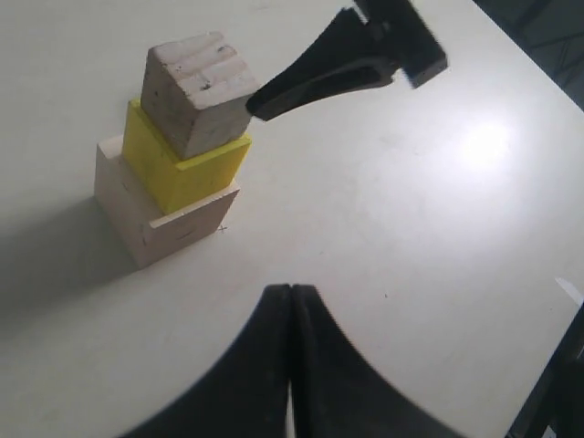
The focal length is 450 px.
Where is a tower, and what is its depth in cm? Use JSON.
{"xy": [172, 155], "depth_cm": 27.9}
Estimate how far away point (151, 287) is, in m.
0.370
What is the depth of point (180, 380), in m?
0.344
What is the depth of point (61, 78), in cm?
43.4
